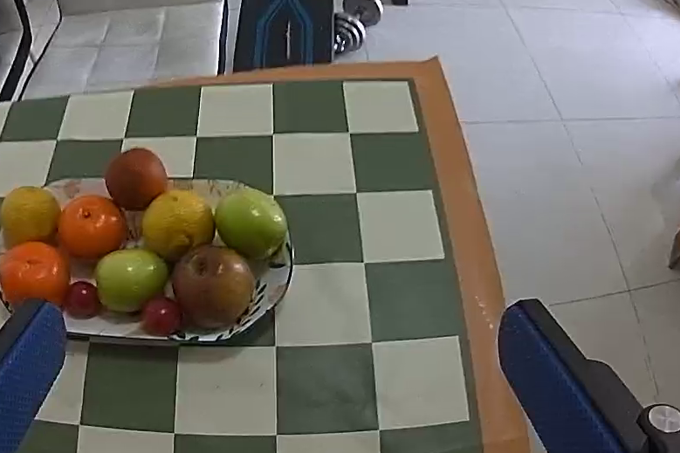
To pick up the dark red apple @ (213, 284), how wide is it across?
59 mm

Give an estimate of the distance between the dark red apple @ (213, 284) and the plate @ (271, 272).
66 mm

the depth at the green fruit @ (131, 276)?
401 mm

